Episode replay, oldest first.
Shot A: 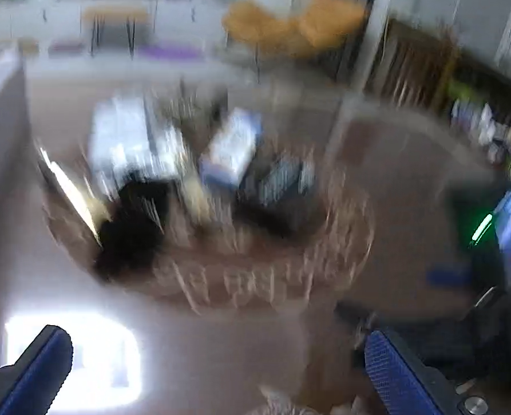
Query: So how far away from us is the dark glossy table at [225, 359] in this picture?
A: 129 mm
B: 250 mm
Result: B
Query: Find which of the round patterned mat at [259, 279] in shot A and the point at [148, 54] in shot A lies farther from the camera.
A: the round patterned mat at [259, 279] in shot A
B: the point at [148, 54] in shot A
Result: B
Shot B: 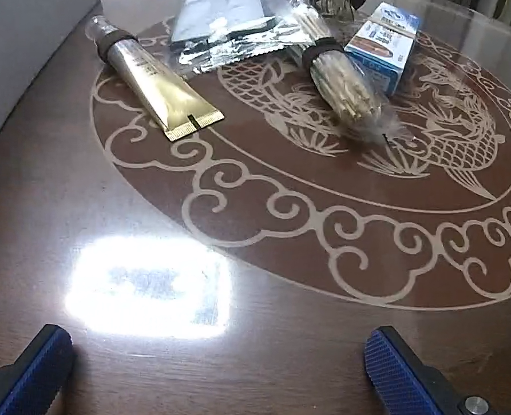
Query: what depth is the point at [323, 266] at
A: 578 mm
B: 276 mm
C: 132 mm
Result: C
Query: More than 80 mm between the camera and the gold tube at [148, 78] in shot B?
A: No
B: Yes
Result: B
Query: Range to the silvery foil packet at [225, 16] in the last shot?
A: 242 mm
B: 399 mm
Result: A
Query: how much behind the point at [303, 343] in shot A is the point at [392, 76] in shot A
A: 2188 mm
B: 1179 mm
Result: A
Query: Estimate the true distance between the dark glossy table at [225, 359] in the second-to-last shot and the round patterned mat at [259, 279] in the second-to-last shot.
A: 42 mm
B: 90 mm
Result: B
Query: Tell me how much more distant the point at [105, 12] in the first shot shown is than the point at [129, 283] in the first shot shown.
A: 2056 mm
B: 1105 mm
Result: A
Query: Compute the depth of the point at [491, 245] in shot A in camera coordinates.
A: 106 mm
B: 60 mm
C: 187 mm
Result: C
